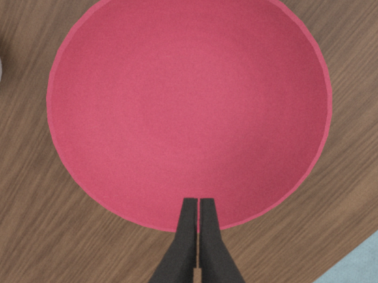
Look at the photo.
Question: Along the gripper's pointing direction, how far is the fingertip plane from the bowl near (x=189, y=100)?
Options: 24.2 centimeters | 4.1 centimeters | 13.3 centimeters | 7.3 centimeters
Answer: 13.3 centimeters

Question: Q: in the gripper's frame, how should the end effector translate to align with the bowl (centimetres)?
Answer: left by 0.9 centimeters / up by 0.1 centimeters

